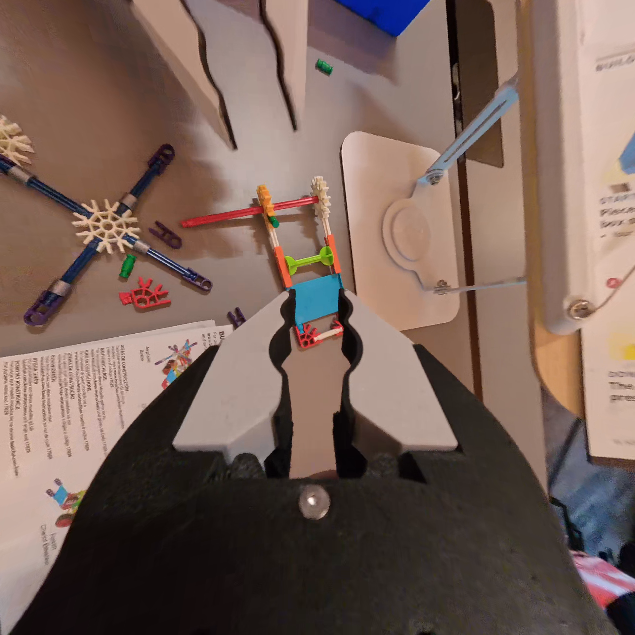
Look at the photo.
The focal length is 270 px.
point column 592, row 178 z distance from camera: 16 cm.
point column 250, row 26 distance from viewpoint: 25 cm.
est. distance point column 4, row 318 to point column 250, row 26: 31 cm.
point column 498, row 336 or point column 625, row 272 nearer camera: Point column 625, row 272.
